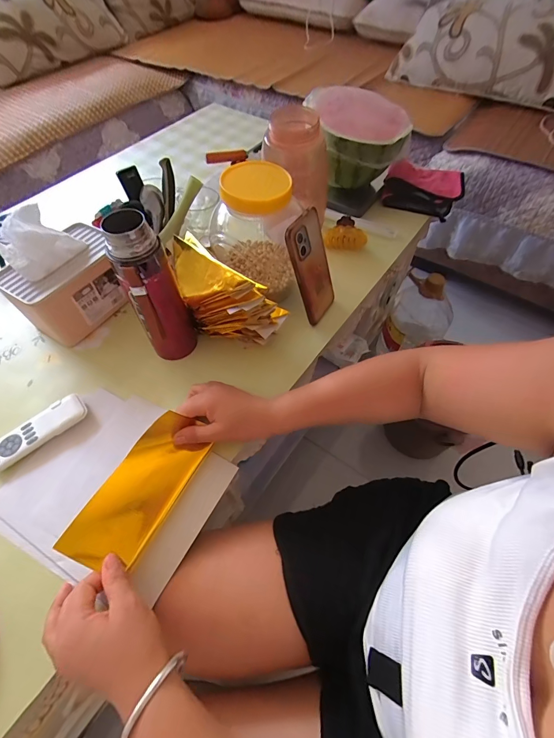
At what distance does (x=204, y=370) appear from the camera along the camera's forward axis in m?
0.52

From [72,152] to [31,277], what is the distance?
36.99 inches

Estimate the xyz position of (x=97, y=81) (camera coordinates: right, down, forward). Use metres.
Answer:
(-0.684, -1.094, 1.297)

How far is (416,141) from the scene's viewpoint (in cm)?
105.1

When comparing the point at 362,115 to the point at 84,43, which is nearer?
the point at 362,115

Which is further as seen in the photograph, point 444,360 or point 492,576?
point 444,360

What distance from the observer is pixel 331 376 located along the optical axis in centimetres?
42.6

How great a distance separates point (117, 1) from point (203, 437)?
78.04 inches

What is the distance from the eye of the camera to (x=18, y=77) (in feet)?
4.13

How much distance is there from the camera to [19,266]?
46.9 centimetres

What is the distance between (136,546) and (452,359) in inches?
15.91

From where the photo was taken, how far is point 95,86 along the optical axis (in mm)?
1275

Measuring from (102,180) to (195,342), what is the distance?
68.1 centimetres

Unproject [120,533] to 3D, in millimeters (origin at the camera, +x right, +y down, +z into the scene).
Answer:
(-171, 180, 373)

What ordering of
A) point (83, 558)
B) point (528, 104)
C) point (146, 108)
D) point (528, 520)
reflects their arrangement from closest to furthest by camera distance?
point (528, 520), point (83, 558), point (528, 104), point (146, 108)

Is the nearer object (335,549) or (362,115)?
(335,549)

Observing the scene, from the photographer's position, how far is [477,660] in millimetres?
239

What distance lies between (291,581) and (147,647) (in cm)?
15.9

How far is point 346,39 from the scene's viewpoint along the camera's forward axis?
1487 mm

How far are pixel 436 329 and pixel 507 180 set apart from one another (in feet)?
1.52

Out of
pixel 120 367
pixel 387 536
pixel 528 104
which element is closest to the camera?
pixel 387 536

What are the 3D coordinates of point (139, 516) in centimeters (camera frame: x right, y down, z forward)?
(-15.7, 16.9, 39.0)

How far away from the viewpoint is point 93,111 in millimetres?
1157
